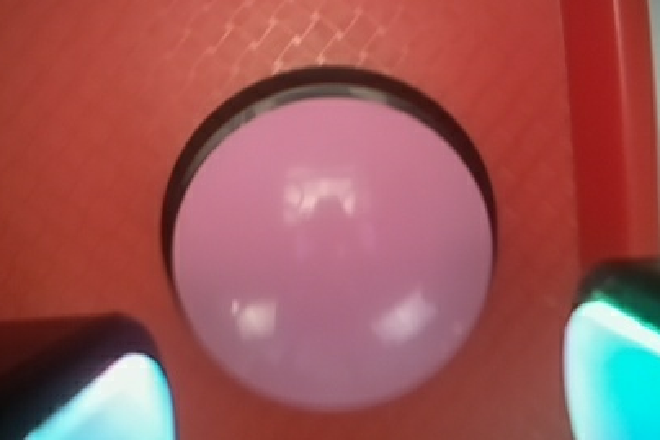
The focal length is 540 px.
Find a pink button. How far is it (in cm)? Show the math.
Pixel: (332, 257)
Endpoints: (329, 67), (329, 409)
Span in pixels = 409 − 67 = 342 px
True span ≈ 8.3 cm
Depth = focal length × true span ÷ span in pixels = 540 × 8.3 ÷ 342 = 13.1 cm
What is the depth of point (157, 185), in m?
0.152
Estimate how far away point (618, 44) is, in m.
0.148
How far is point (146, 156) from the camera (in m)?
0.151
